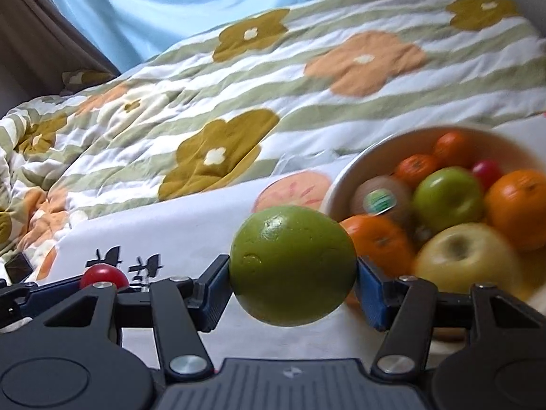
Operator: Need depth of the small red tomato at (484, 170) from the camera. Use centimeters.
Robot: About 25.3cm.
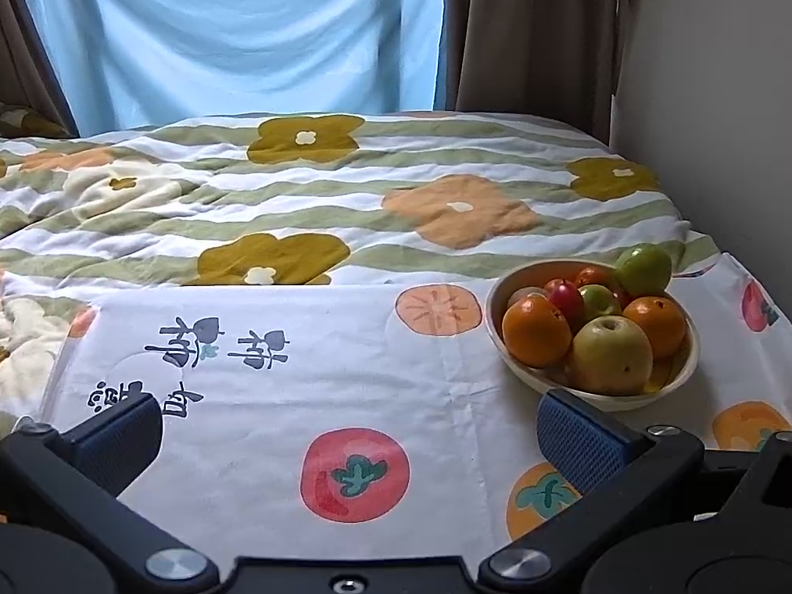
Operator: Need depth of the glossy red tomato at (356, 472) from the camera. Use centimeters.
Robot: About 39.6cm.
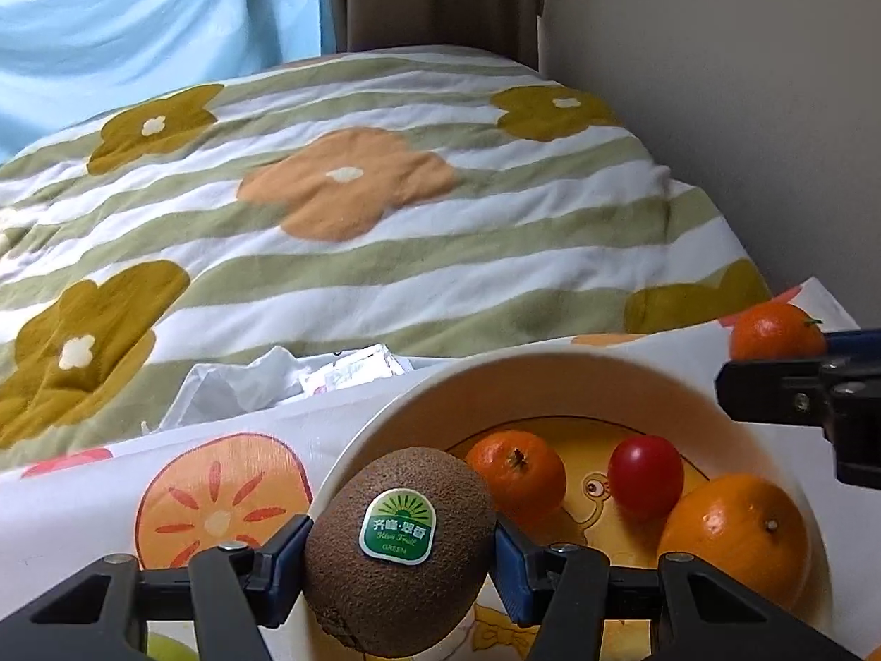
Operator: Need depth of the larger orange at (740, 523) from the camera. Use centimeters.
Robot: About 14.3cm.
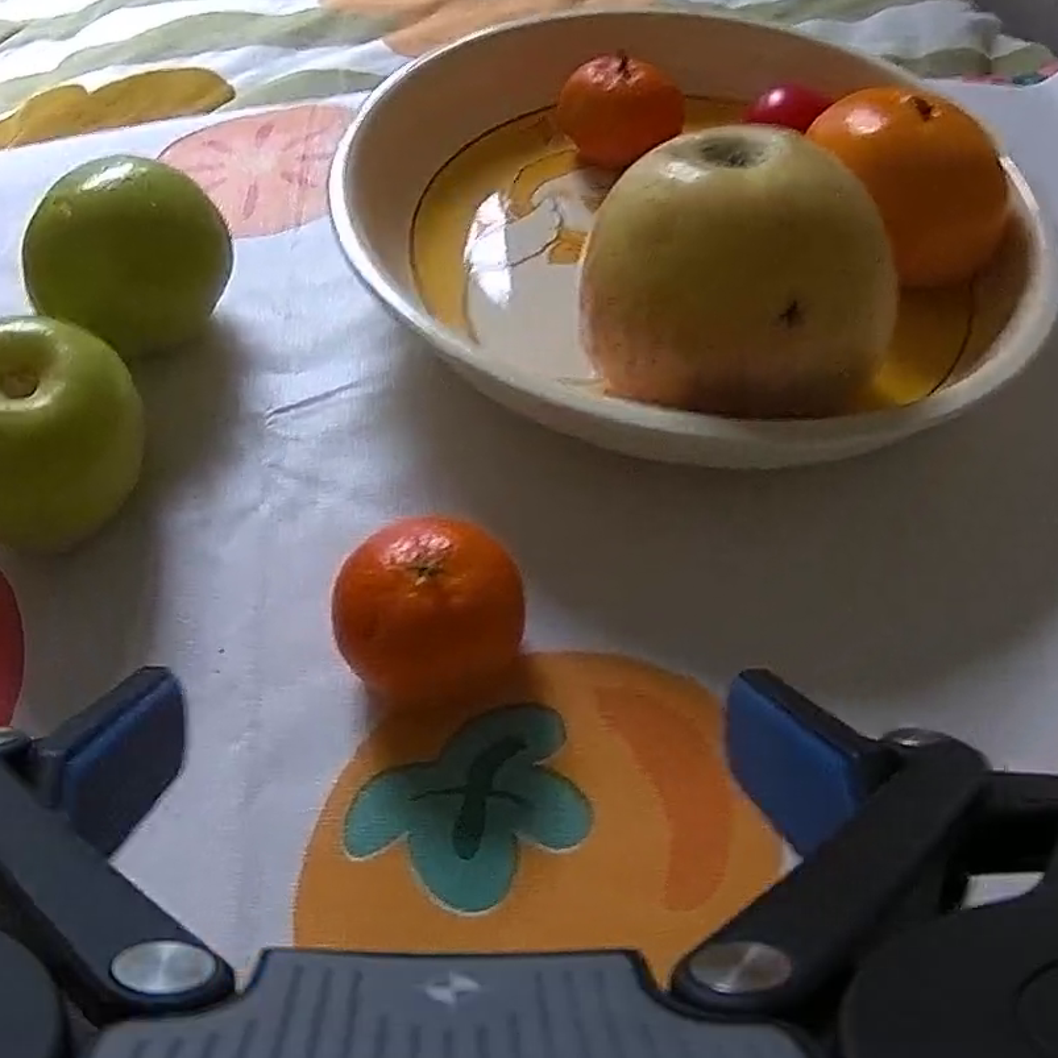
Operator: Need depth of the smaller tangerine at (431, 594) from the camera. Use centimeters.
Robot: About 17.5cm.
